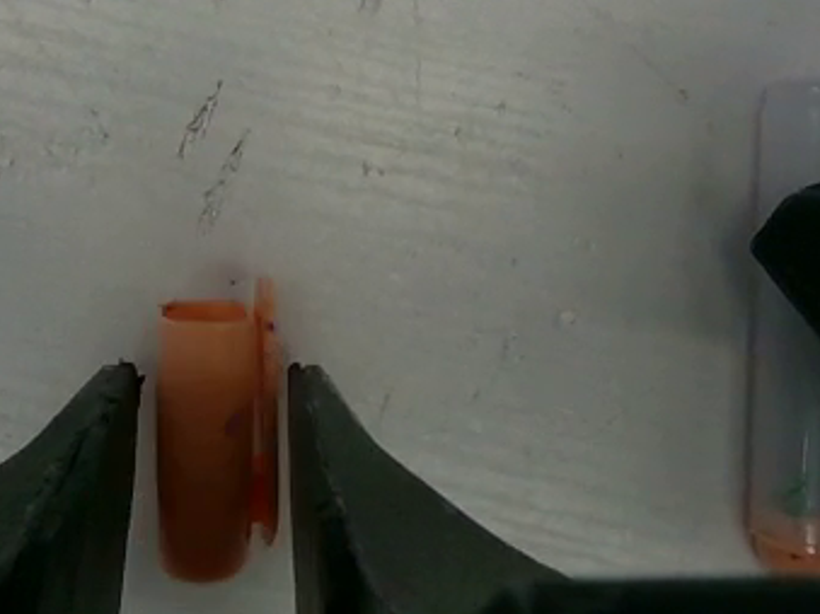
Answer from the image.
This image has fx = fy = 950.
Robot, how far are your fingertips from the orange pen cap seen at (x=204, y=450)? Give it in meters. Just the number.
0.016
